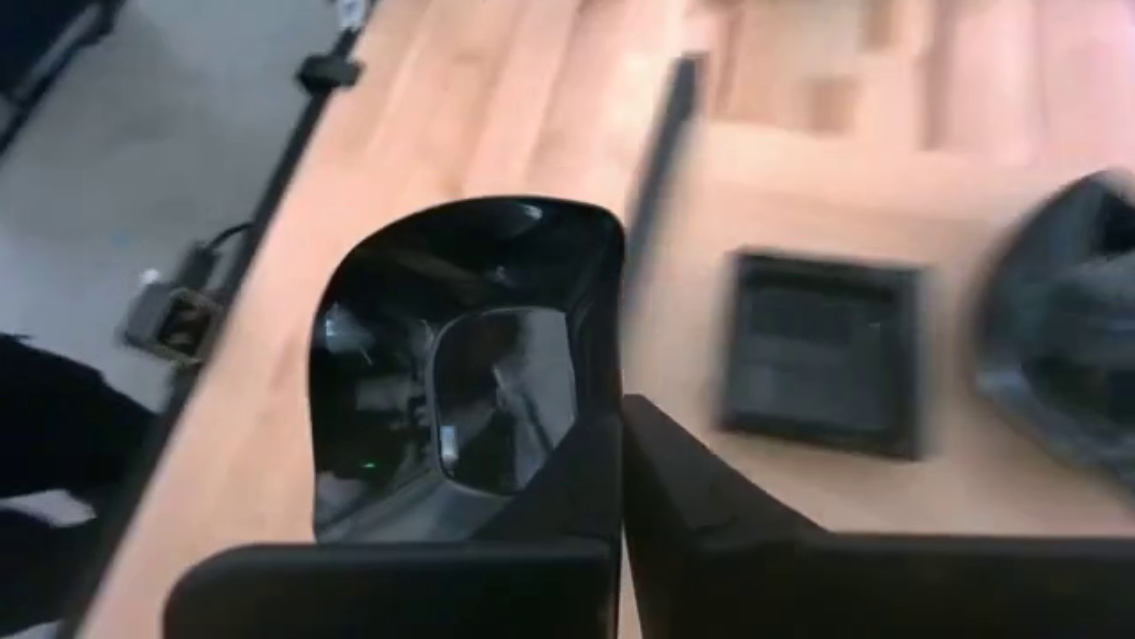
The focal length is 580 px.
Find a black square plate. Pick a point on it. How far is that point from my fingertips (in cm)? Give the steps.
Where the fingertips would meet: at (619, 421), depth: about 10.9 cm
Black square plate: at (825, 348), depth: about 18.8 cm
Forward = object depth - fingertip depth = 18.8 - 10.9 = 7.9 cm
Right of the fingertips: about 7.5 cm
Down from the fingertips: about -1.0 cm
Total distance = sqrt(forward^2 + right^2 + down^2) = sqrt(7.9^2 + 7.5^2 + (-1.0)^2) = 10.9 cm
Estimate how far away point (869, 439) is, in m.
0.174
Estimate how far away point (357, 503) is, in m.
0.134
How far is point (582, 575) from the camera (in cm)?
3.4
